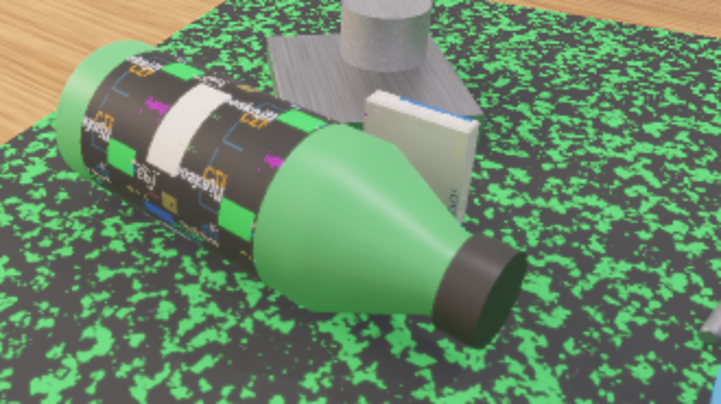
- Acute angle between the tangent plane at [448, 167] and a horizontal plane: 90°
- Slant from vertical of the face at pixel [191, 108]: 67°
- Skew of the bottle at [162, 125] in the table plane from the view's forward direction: 56°
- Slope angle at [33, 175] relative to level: 0°
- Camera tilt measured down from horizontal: 36°
